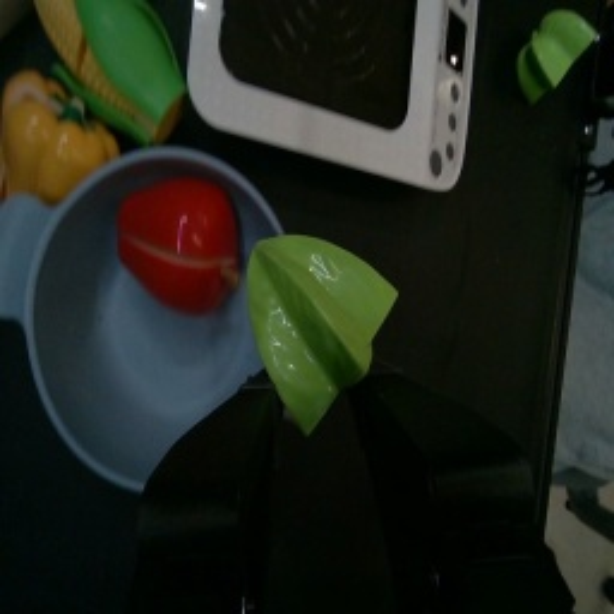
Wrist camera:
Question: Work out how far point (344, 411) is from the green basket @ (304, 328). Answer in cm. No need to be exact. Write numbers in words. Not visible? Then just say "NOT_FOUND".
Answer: NOT_FOUND

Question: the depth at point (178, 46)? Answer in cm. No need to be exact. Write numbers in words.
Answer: Twenty-four centimetres.

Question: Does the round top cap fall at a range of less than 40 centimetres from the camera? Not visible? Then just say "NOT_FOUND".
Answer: NOT_FOUND

